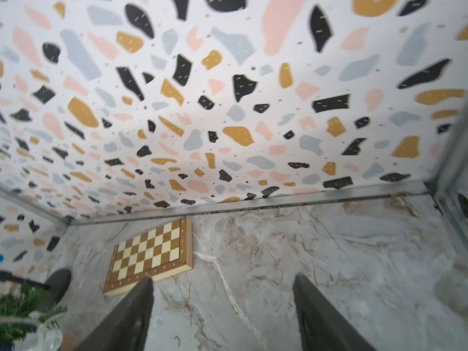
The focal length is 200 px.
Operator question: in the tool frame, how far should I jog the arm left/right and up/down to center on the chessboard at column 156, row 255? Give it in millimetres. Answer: The gripper should go 170 mm left and 298 mm down.
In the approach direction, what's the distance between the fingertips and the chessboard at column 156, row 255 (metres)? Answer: Around 0.290 m to go.
